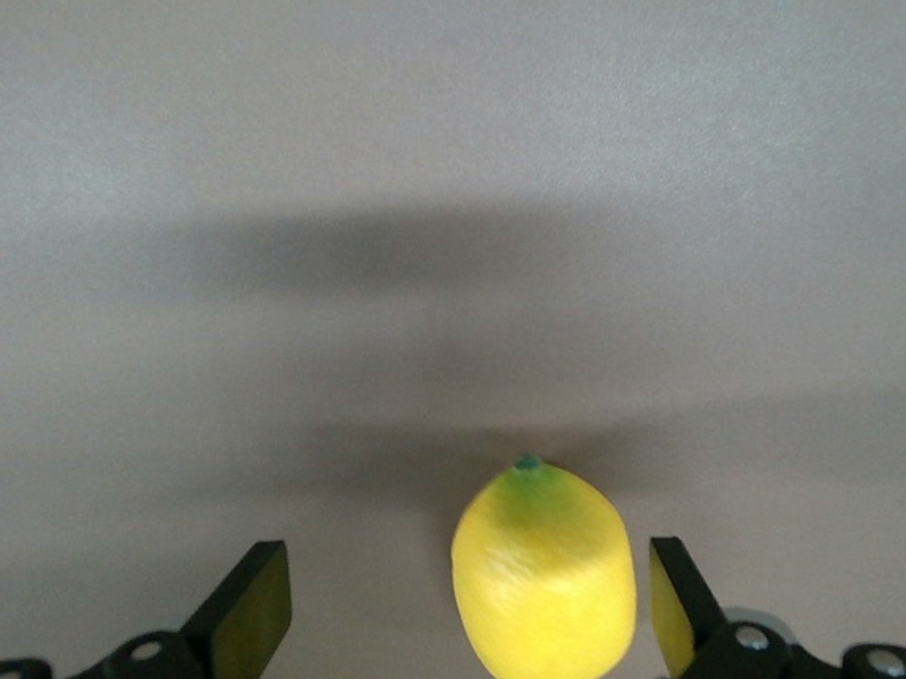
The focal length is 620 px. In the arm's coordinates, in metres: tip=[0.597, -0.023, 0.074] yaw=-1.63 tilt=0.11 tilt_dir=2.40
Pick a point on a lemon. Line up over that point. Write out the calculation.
Lemon: pixel (540, 551)
Where the gripper would land: (480, 503)
Gap right in the picture ≈ 0.019 m
Gap up in the picture ≈ -0.008 m
Picture right, in the arm's axes = (cos(yaw), sin(yaw)) = (cos(-1.63), sin(-1.63)) = (-0.059, -0.998)
Picture up, in the arm's axes = (-sin(yaw), cos(yaw)) = (0.998, -0.059)
Move = gap right · picture right + gap up · picture up = 0.019 · (-0.059, -0.998) + (-0.008) · (0.998, -0.059) = (-0.009, -0.018) m
Goal = tip + move = (0.597, -0.023) + (-0.009, -0.018) = (0.588, -0.041) m
Length of the move = √((-0.009)² + (-0.018)²) = 0.02012 m
Lined up before moving (within 0.02 m)? 0.02012 ≥ 0.02, so no
